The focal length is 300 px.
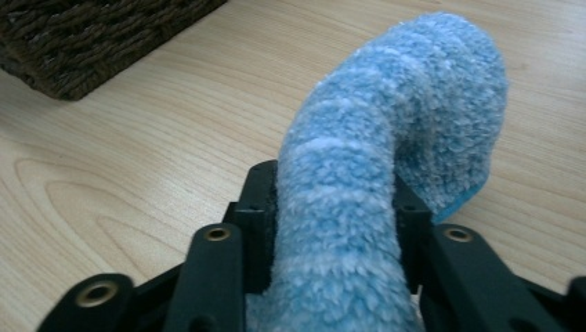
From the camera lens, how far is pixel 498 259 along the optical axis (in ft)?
0.20

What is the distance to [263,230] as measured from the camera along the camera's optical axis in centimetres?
7.3

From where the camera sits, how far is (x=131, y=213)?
0.15 m

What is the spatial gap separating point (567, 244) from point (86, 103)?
27.3cm

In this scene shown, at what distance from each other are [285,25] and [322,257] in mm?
221

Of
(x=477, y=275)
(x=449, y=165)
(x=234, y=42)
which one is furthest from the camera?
(x=234, y=42)

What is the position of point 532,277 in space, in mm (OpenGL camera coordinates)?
(103, -48, -128)

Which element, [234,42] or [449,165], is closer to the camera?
[449,165]

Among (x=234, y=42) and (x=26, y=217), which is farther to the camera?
(x=234, y=42)

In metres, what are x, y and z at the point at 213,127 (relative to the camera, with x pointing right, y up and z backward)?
(-0.047, 0.022, -0.178)

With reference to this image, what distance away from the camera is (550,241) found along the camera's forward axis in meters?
0.14

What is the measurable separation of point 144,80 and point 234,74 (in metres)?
0.06

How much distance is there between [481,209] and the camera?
146 mm

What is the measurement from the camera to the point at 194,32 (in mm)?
235

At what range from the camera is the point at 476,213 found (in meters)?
0.14

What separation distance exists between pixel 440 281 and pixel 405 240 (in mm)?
13

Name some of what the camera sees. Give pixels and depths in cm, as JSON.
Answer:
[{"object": "sock", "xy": [387, 139], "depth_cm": 8.2}, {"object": "counter", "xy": [140, 158], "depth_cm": 16.6}]

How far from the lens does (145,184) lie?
0.16 m
